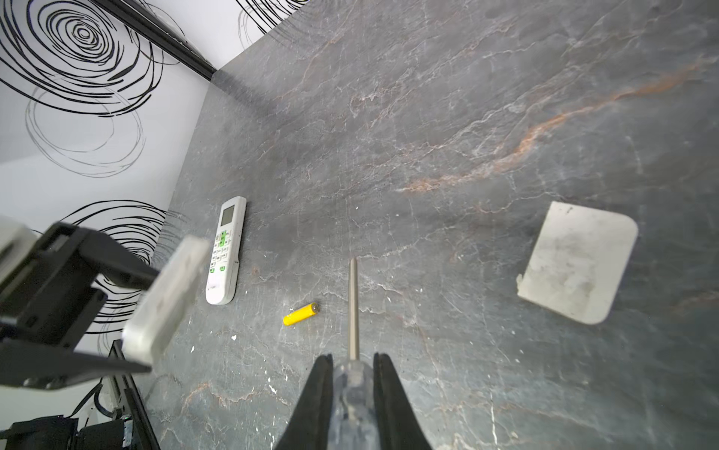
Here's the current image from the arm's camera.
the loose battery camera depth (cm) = 25
